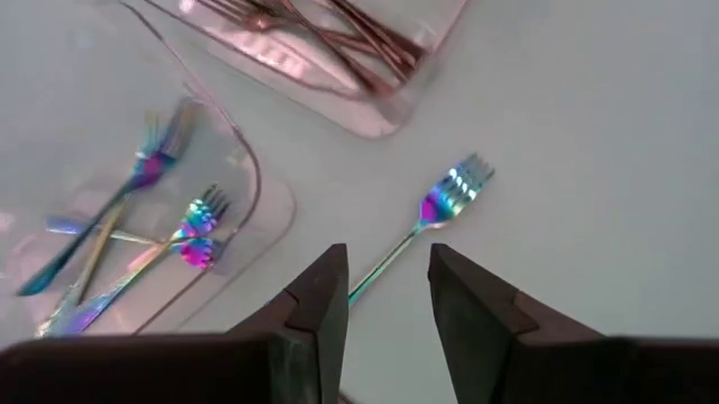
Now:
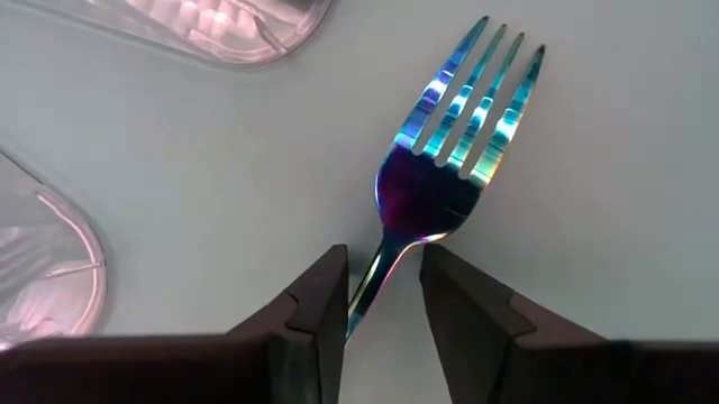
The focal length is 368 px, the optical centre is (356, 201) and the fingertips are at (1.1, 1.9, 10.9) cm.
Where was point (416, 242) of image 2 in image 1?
[428, 226]
